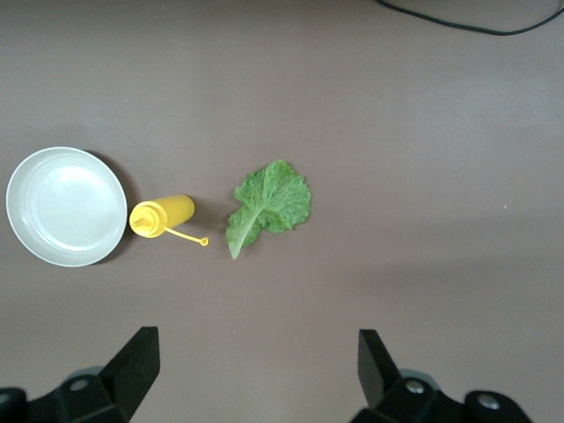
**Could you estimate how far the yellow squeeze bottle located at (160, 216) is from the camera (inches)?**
17.3 inches.

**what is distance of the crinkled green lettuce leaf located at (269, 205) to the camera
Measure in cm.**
55.2 centimeters.

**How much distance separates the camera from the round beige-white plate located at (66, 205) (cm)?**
57.1 centimeters.

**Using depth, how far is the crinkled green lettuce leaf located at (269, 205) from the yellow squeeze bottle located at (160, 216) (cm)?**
17.7 centimeters.

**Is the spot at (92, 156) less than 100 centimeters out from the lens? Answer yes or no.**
Yes.

